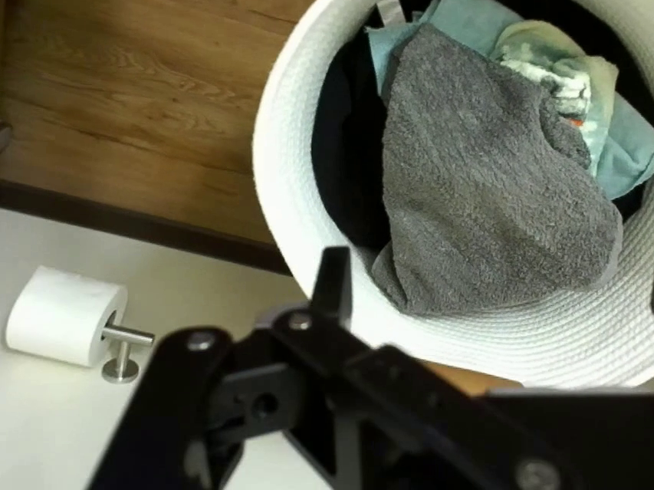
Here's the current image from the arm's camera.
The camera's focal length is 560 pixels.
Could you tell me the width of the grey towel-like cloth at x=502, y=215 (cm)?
about 18.0 cm
